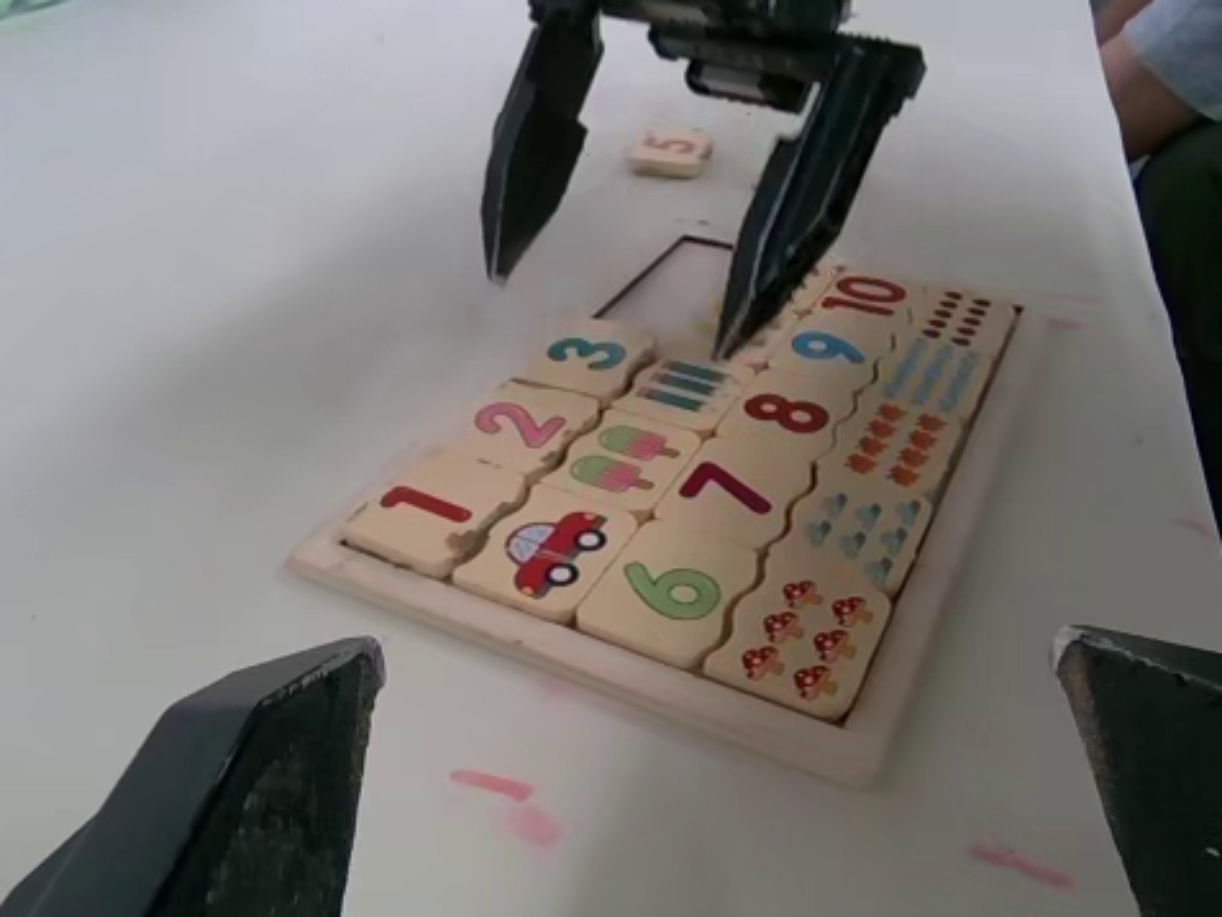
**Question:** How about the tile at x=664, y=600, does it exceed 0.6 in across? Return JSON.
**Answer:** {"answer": true}

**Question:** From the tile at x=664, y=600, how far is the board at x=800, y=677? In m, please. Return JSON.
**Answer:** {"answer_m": 0.032}

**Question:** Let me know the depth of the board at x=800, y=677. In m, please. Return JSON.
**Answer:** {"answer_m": 0.189}

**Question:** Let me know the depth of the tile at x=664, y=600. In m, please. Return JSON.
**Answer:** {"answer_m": 0.205}

